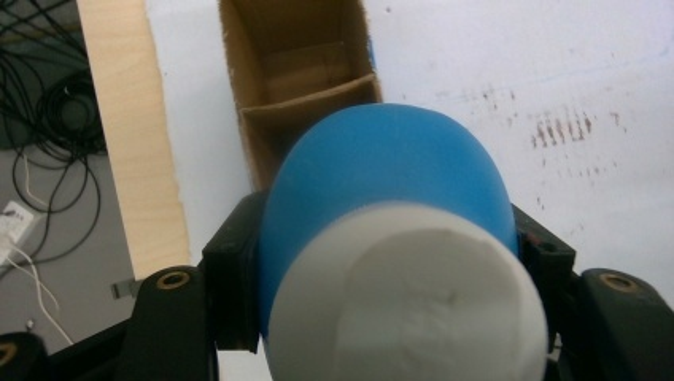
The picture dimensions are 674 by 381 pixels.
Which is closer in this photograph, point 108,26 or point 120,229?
point 108,26

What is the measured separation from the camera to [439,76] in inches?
15.72

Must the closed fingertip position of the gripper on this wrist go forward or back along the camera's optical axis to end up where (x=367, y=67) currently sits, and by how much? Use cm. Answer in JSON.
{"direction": "forward", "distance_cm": 14.2}

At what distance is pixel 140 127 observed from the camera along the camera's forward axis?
0.422m

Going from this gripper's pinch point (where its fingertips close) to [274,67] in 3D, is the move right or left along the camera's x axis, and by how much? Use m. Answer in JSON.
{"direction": "left", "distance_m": 0.082}

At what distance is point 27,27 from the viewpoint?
1025 millimetres

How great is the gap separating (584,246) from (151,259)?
1.716ft

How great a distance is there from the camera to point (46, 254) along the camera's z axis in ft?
3.601

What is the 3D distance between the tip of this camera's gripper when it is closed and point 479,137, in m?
0.334

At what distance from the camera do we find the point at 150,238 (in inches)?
16.78

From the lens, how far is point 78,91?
1.037 meters

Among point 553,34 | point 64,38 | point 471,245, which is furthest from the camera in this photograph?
point 64,38

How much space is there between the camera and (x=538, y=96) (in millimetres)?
399

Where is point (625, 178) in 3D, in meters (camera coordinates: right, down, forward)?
(0.338, -0.015, 0.402)

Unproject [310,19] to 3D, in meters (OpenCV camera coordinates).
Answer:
(-0.026, -0.169, 0.339)

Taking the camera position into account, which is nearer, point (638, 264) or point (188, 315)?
point (188, 315)

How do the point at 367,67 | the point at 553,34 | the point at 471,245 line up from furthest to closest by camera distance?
the point at 553,34, the point at 367,67, the point at 471,245

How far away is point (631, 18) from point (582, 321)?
496mm

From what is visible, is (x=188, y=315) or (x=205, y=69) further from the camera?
(x=205, y=69)

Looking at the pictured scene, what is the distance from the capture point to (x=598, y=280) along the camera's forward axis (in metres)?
0.068

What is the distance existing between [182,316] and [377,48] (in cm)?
39.5

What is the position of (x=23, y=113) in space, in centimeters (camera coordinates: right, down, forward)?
(-94.8, -23.4, 103.3)

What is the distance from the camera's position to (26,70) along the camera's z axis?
3.383 ft

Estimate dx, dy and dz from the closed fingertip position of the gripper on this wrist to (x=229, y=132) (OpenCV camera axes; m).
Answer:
(-0.138, -0.077, 0.296)

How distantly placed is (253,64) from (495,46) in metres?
0.276

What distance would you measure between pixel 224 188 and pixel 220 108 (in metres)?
0.095

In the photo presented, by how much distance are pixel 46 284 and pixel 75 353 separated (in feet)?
4.572
